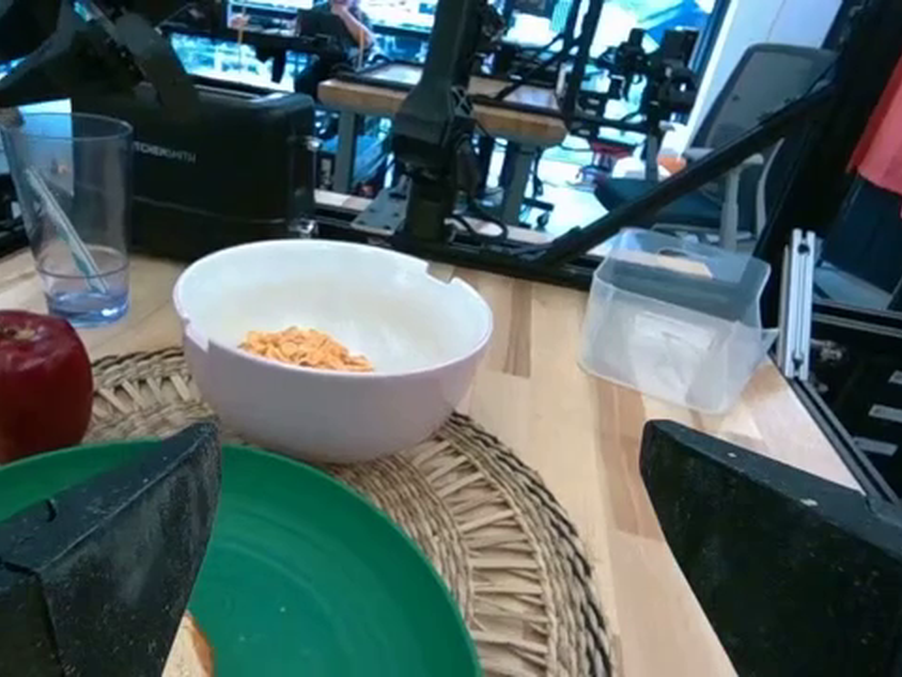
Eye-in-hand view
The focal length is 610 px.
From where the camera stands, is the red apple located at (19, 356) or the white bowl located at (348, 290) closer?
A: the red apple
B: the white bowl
A
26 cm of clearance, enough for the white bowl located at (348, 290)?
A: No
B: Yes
B
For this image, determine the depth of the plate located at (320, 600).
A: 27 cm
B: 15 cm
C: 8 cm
A
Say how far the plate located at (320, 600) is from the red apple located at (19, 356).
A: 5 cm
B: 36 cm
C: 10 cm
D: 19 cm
D
